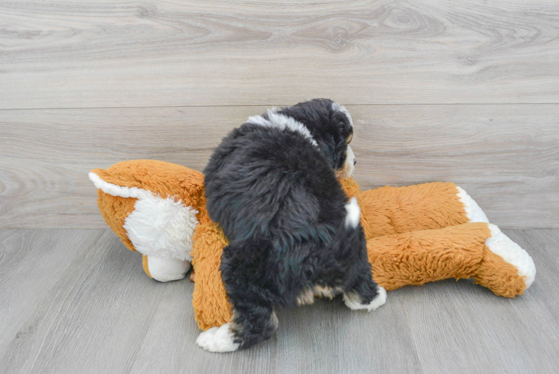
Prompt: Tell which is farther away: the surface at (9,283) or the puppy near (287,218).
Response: The surface at (9,283)

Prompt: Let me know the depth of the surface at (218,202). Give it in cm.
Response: 63.6 cm

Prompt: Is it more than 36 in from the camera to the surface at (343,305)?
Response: No

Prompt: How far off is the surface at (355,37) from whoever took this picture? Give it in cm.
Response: 76.2 cm

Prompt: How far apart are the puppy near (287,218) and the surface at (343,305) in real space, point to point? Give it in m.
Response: 0.191 m

